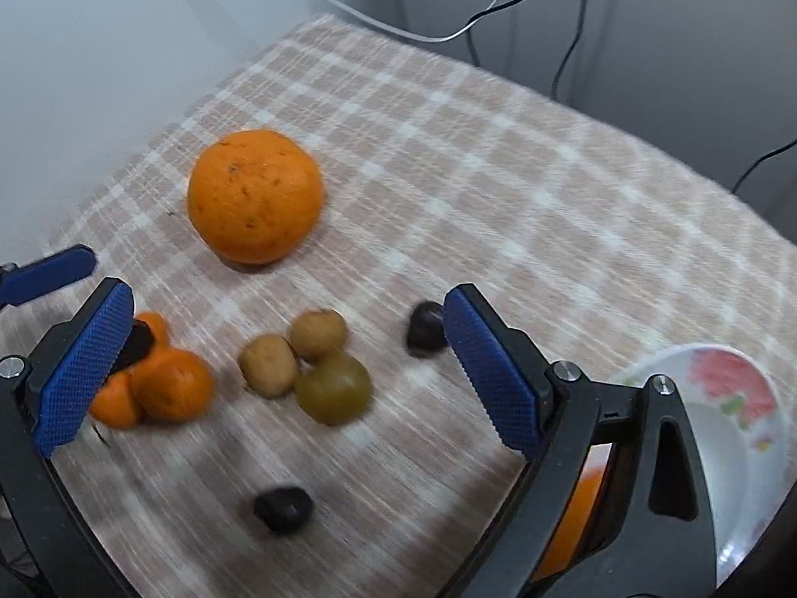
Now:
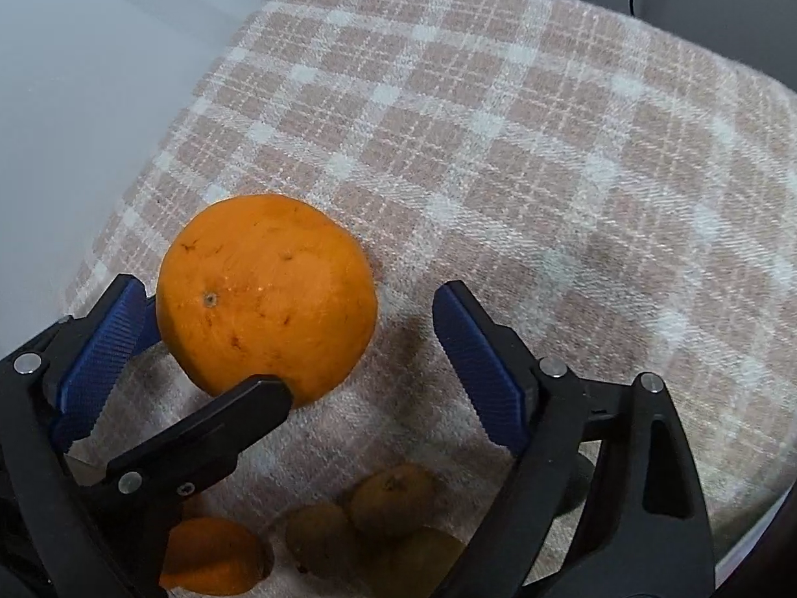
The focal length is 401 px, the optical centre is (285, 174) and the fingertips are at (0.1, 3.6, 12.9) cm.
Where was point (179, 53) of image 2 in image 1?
[210, 58]
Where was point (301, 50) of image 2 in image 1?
[301, 74]
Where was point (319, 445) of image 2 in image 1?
[271, 300]
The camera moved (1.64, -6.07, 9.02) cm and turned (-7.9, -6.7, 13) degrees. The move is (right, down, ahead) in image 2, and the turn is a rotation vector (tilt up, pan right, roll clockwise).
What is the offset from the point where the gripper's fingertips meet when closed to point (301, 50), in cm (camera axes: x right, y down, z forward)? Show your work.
Match in image 1: (301, 74)
Lens distortion: small
Without the rotation = (301, 74) rotated by (7.9, 6.7, -13) degrees = (319, 5)
Parallax in y = 5 - 50 = -45 px
Pixels from centre = 5 - 174 = -169 px
Depth = (focal length * move down - pixels from centre * move ahead) / parallax = (401 * (-6.07) - (-169) * 9.02) / (-45) = (-2434.07 - (-1524.38)) / (-45) = -909.69 / (-45) = 20.2 cm
Right of the camera: about 0.8 cm
Down from the camera: about -6.4 cm
From the fingertips = (right, down, depth) - fingertips = (0.8, -6.4, 20.2) - (0.1, 3.6, 12.9) = (0.7, -10.0, 7.3) cm
Between the fingers? no
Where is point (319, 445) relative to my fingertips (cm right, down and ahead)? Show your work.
Match in image 1: (271, 300)
Lens distortion: too large to triangulate
Depth: about 11.7 cm
Right of the camera: about 1.2 cm
Down from the camera: about 9.6 cm
From the fingertips = (right, down, depth) - fingertips = (1.2, 9.6, 11.7) - (0.1, 3.6, 12.9) = (1.1, 6.0, -1.2) cm
Between the fingers? no
